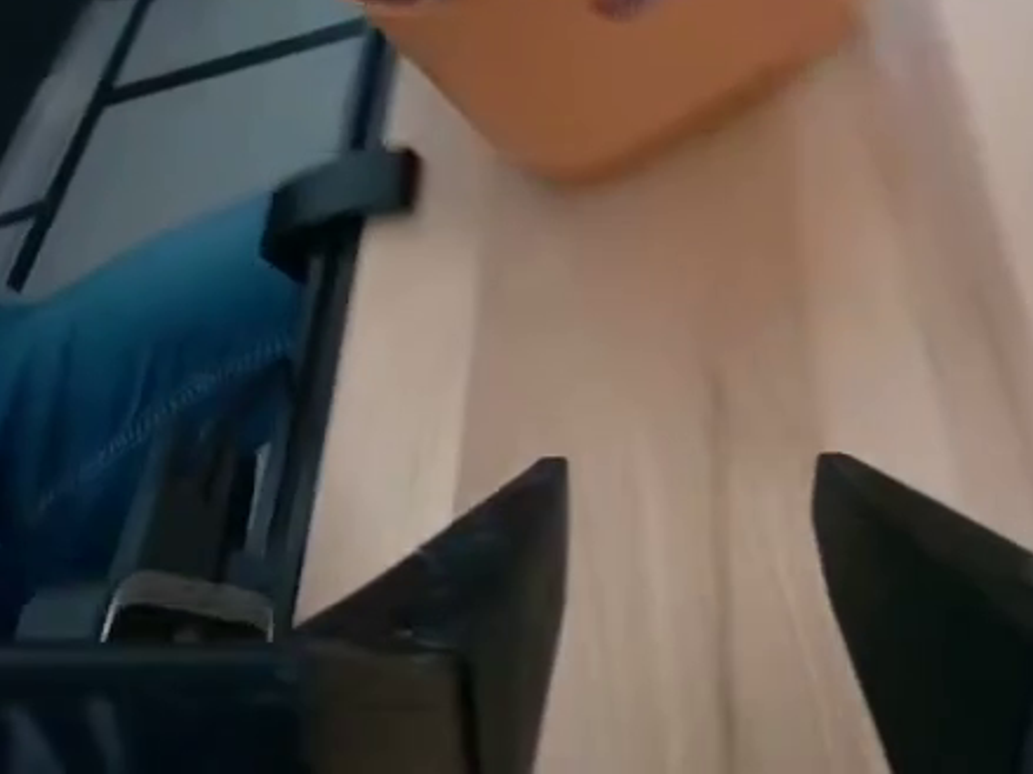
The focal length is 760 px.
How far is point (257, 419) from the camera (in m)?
0.220
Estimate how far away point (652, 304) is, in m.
0.202
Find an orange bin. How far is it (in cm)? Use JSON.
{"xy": [582, 88], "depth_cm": 19.2}
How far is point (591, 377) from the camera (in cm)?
19.8
